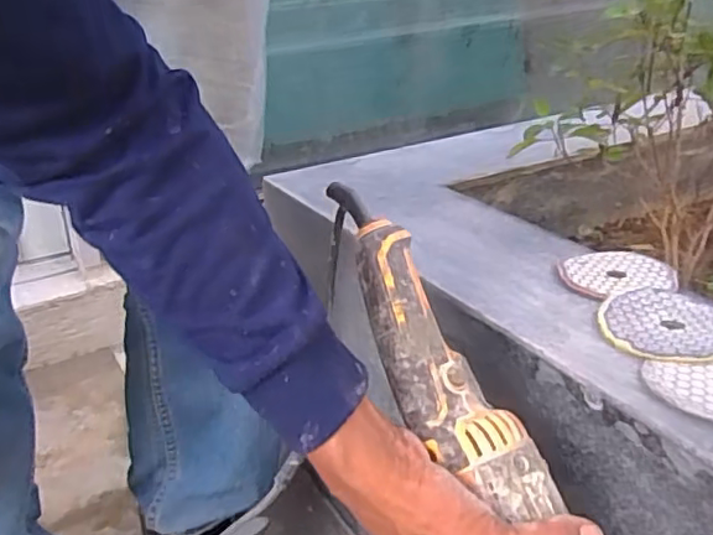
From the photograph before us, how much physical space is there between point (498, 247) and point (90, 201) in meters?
0.399

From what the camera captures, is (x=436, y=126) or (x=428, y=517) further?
(x=436, y=126)

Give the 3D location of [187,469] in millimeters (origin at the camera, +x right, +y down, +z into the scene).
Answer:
(-163, 194, 665)

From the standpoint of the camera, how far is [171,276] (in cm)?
32.9

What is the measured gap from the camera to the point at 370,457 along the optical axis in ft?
1.159

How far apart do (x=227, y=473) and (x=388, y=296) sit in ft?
1.103

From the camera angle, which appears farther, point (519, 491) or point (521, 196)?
point (521, 196)

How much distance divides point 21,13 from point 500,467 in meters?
0.311

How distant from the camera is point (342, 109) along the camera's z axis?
137.2 centimetres

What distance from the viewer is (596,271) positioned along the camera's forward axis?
1.855 feet

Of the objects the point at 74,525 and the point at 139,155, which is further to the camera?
the point at 74,525

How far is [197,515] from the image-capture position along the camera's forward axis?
26.34 inches

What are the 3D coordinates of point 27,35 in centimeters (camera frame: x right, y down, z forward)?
(-12.3, -8.7, 25.0)

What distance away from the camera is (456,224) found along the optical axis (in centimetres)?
68.4

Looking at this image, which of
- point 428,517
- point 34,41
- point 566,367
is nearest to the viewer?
point 34,41

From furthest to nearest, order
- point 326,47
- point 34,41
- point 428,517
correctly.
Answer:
point 326,47, point 428,517, point 34,41

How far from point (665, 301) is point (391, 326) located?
0.728ft

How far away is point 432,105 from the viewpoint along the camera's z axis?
147.4 centimetres

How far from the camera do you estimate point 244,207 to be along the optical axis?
353 millimetres

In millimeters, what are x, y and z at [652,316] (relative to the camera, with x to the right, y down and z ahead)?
(200, 33, 499)

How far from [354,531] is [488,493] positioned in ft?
1.629

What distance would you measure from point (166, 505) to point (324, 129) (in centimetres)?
85.8

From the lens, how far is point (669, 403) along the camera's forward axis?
416 millimetres
